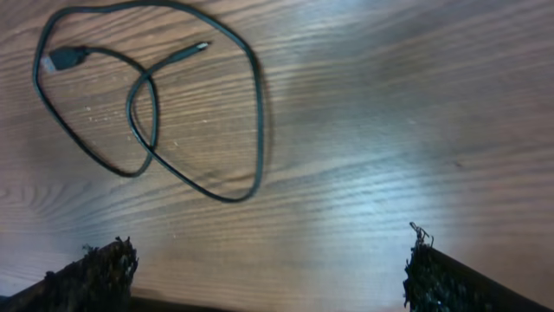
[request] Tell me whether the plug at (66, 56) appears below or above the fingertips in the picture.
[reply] above
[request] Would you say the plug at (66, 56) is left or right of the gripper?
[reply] left
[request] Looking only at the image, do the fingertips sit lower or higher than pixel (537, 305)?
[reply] higher
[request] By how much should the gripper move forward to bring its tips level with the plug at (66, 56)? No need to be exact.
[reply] 0.18 m
